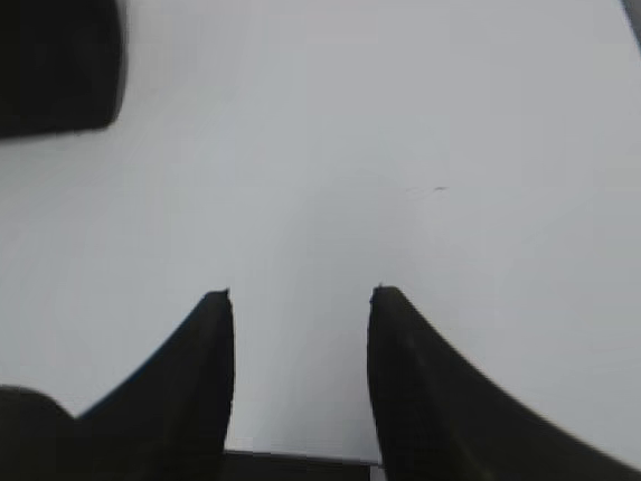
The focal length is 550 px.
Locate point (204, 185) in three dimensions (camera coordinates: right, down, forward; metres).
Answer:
(-0.079, -0.038, 0.369)

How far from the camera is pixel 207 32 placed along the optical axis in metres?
0.430

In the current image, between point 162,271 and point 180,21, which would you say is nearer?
point 162,271

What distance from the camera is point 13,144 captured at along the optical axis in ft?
1.258

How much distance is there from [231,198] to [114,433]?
302mm

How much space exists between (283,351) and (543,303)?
152mm

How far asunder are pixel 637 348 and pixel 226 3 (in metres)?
0.380

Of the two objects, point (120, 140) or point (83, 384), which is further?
point (120, 140)

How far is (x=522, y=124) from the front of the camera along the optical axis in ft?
1.242

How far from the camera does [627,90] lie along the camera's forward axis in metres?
0.393

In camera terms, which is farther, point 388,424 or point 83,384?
point 83,384

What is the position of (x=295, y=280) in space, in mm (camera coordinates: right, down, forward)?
(-15, 24, 338)

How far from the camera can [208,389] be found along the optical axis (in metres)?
0.091

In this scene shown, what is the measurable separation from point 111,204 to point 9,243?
67 mm

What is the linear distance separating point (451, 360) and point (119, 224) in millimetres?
308

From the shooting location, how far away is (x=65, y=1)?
0.314 m

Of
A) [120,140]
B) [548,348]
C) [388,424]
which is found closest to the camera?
[388,424]

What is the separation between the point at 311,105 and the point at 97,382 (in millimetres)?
229

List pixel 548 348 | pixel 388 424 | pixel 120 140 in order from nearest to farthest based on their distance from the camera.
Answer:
pixel 388 424, pixel 548 348, pixel 120 140

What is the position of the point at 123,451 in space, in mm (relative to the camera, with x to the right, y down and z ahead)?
(-23, 24, 65)

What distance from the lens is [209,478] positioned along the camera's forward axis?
0.316ft

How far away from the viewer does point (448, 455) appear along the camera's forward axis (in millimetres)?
69

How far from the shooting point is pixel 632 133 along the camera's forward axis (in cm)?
37.5
